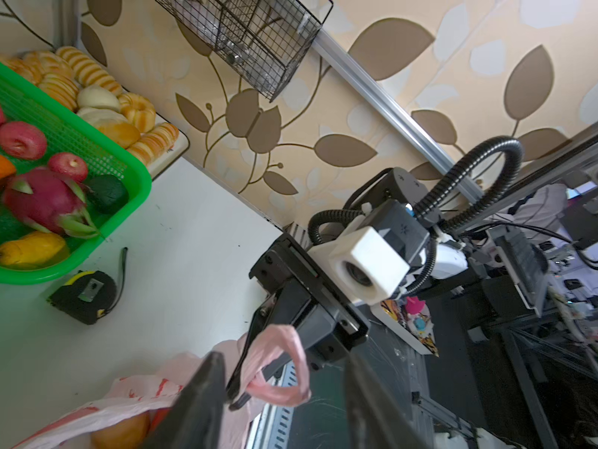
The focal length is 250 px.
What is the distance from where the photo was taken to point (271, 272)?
0.19 metres

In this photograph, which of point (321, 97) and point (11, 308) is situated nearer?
point (11, 308)

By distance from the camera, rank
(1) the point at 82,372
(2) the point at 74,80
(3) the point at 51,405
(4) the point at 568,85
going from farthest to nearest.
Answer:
(2) the point at 74,80
(4) the point at 568,85
(1) the point at 82,372
(3) the point at 51,405

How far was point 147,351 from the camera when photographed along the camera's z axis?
405 millimetres

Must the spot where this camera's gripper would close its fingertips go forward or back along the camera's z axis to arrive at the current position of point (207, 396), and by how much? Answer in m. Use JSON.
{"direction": "back", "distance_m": 0.023}

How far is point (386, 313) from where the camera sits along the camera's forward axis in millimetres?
780

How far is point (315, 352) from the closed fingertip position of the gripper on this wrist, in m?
0.12

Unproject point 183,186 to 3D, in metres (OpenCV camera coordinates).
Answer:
(-0.292, -0.090, 0.614)

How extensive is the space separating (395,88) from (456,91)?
0.11 metres

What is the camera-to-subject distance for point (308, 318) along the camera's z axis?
172mm

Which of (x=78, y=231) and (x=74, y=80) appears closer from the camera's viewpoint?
(x=78, y=231)

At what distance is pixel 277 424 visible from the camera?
47.1 cm

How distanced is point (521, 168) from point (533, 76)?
6.98 inches

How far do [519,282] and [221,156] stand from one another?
2.573 ft

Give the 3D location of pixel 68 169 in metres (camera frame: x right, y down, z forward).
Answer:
(-0.410, -0.091, 0.420)

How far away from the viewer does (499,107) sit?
0.51m

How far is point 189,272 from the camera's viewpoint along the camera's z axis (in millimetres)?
514

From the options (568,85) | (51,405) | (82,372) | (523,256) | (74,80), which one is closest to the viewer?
(51,405)

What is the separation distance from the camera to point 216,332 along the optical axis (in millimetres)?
489

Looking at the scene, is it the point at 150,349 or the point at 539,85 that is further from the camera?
the point at 539,85

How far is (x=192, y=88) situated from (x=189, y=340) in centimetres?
54.9

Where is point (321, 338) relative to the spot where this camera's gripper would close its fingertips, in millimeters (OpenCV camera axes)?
(21, 23, 81)

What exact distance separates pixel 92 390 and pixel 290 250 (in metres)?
0.39

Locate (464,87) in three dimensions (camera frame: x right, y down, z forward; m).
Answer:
(0.318, -0.247, 0.500)

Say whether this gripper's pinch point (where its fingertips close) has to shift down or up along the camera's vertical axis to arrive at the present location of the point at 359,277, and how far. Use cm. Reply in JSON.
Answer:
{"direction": "up", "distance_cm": 2.3}

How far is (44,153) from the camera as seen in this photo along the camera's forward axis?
1.417 feet

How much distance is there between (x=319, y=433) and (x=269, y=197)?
1.828ft
